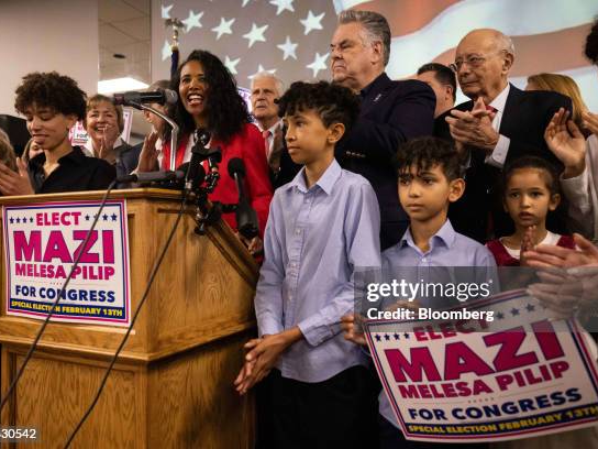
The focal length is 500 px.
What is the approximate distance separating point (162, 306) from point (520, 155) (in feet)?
4.09

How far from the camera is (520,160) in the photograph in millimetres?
1603

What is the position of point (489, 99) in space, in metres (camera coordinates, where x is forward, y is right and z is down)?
(2.06, 0.79, -0.51)

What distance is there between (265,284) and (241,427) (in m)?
0.43

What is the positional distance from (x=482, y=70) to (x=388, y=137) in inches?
32.1

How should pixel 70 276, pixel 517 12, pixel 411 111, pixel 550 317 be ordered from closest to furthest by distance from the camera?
pixel 550 317 < pixel 70 276 < pixel 411 111 < pixel 517 12

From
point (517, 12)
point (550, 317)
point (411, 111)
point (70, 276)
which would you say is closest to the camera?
point (550, 317)

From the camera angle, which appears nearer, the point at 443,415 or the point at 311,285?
the point at 443,415

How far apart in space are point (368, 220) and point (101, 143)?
2.04m

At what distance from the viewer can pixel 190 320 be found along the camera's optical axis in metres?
1.25

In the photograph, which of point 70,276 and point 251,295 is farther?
point 251,295

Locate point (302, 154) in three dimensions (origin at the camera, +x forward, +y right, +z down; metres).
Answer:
(1.46, 0.01, -0.20)

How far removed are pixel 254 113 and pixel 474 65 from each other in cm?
147

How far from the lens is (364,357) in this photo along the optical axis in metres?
1.41

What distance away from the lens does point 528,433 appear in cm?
103

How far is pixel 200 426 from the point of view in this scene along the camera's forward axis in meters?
1.30

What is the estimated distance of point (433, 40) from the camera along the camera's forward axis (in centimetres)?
344

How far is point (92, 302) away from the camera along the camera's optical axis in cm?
120

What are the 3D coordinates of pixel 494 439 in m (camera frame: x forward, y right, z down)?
(1.05, 0.41, 0.45)

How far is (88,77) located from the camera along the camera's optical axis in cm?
499

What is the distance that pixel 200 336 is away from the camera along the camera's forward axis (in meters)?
1.27

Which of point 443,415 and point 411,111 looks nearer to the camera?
point 443,415

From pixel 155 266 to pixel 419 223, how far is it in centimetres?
75
